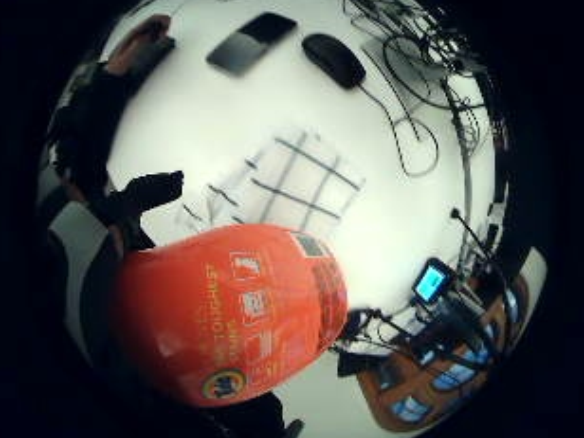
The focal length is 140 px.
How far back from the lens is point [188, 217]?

I'd estimate 0.180 meters.

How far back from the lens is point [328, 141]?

I'd estimate 0.176 meters.

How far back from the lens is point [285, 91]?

I'd estimate 0.145 meters.

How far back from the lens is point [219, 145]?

I'd estimate 0.158 meters.

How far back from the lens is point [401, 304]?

I'd estimate 0.405 meters.

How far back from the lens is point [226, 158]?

I'd estimate 0.165 meters.

